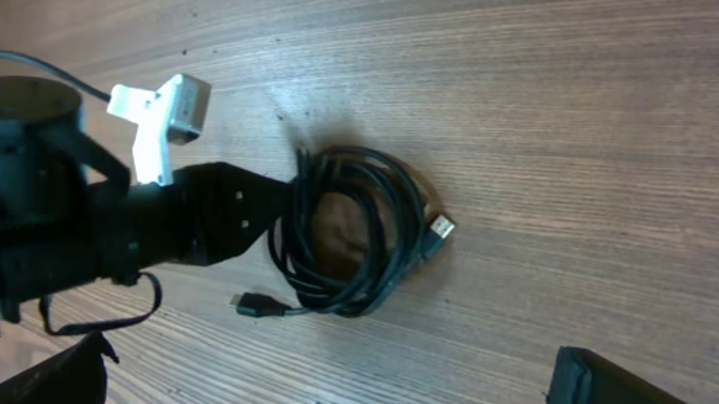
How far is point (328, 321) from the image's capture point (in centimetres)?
38.8

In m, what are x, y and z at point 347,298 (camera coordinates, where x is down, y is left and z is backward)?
(0.070, 0.009, -0.344)

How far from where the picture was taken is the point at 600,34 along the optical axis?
298 millimetres

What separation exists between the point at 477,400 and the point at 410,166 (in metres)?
0.170

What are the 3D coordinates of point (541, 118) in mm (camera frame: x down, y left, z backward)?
(-54, -118, -314)

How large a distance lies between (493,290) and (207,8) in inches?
14.84

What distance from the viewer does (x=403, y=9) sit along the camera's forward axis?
0.361 metres

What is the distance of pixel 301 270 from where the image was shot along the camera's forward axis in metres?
0.375

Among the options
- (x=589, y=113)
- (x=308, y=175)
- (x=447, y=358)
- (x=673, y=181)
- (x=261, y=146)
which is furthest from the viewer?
(x=261, y=146)

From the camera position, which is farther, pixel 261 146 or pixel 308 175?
pixel 261 146

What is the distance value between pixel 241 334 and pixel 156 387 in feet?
0.452

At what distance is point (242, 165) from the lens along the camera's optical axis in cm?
43.5

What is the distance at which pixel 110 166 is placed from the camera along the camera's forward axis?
26.1 cm

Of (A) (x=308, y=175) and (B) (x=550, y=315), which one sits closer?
(B) (x=550, y=315)

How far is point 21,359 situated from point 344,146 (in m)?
0.577

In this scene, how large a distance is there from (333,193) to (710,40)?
0.261 meters

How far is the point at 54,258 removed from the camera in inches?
9.88

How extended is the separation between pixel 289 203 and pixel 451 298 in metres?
0.142

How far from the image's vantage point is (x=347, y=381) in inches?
14.90

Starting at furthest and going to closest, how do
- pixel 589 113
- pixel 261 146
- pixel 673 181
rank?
1. pixel 261 146
2. pixel 589 113
3. pixel 673 181

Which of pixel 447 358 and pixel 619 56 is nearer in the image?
pixel 619 56

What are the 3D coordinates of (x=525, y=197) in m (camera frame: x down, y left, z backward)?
(-0.003, -0.109, -0.318)

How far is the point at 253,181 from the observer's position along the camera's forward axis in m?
0.328
